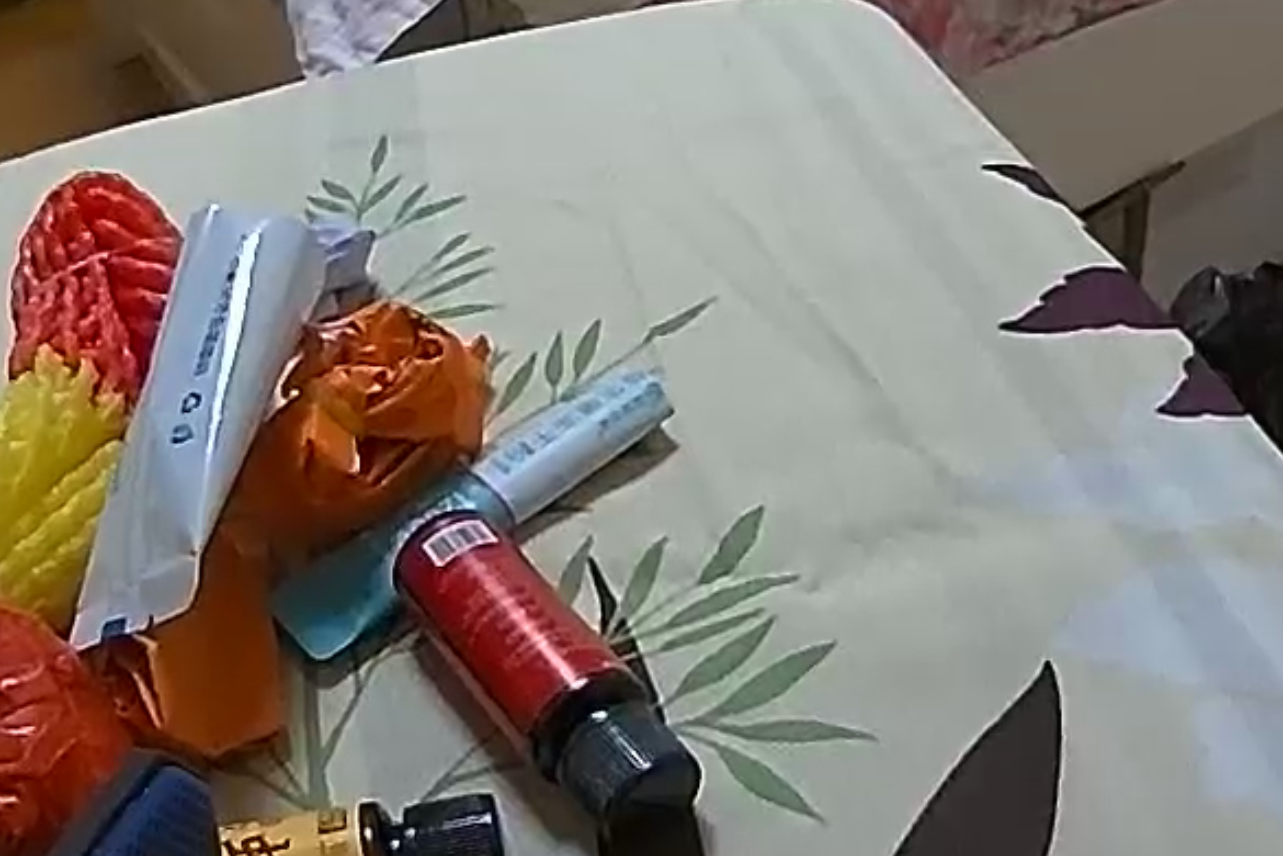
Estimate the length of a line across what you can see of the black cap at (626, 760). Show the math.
Actual span ~ 2.1 cm
Endpoints: (557, 770), (689, 751)
Span in the image = sqrt((689 - 557)**2 + (770 - 751)**2) = 133 px
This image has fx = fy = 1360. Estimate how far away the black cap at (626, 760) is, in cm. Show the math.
Depth = focal length * actual span / span in the image = 1360 * 2.1 / 133 = 21.5 cm
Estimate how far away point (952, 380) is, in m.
0.30
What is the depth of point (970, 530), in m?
0.27
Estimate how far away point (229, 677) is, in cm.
22.1
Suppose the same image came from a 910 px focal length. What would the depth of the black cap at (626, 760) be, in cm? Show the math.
Depth = focal length * actual span / span in the image = 910 * 2.1 / 133 = 14.4 cm
